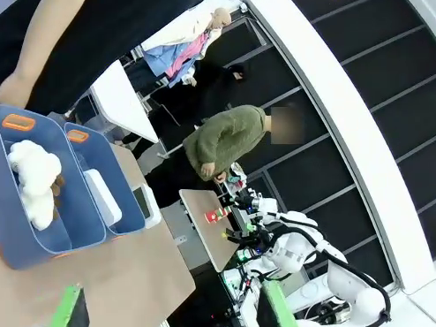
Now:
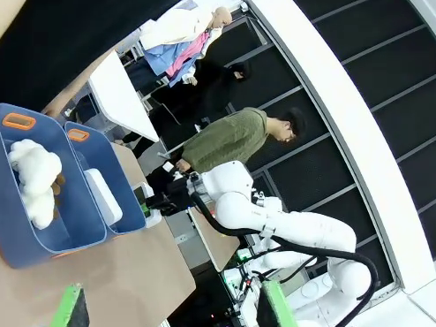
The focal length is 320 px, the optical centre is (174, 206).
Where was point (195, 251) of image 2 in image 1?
[195, 252]
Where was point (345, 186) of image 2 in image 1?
[345, 187]
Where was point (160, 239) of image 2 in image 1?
[159, 239]
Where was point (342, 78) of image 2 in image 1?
[341, 78]
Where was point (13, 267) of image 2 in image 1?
[13, 268]
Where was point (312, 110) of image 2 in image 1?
[312, 111]
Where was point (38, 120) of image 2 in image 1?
[38, 121]
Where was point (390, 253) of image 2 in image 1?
[390, 254]
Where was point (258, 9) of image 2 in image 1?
[257, 10]
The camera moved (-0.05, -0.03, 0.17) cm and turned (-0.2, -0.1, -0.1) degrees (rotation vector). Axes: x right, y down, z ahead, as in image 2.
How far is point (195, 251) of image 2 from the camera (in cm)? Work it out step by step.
In image 1: (195, 252)
Lens distortion: small
Corrected for the turn = (195, 252) rotated by (0.2, 0.1, 0.1) degrees = (195, 251)
Shift in x = 195 - 195 = 0 px, too small to triangulate
Estimated depth: about 279.0 cm
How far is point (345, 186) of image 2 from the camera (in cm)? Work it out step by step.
In image 1: (345, 187)
Lens distortion: too large to triangulate
Estimated depth: about 394.8 cm
